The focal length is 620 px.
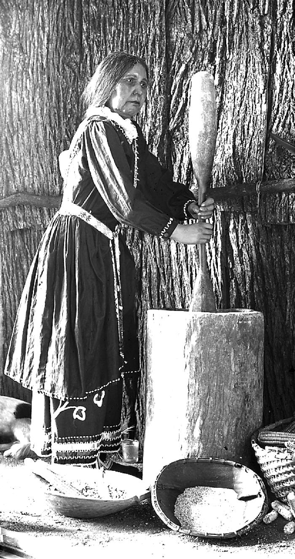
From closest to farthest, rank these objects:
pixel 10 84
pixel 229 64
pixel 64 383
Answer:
pixel 64 383, pixel 229 64, pixel 10 84

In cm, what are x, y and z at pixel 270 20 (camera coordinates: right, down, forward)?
(53, -112, 269)

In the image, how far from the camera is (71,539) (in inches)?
77.2

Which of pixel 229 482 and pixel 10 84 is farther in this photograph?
pixel 10 84

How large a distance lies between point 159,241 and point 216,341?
0.91 m

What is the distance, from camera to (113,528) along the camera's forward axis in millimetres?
2061

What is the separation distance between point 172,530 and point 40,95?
224 centimetres

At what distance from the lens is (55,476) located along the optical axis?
7.43 ft

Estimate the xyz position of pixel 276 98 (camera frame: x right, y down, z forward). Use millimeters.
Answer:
(557, -780, 2689)

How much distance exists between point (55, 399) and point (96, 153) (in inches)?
38.2

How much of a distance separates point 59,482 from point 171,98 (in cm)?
177

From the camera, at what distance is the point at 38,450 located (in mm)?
2492

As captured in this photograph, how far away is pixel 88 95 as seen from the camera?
2611mm

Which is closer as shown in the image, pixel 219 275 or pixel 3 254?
pixel 219 275

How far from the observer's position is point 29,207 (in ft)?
10.7

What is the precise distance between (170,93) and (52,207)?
2.74 ft

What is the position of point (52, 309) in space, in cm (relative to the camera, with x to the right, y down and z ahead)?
(-38, 12, 247)

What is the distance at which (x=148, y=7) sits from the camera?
295cm

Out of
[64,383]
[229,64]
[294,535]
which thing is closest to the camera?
[294,535]

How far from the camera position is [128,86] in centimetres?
252

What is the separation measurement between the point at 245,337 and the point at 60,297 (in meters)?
0.74

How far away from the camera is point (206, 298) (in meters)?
2.37

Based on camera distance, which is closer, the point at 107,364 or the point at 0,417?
the point at 107,364
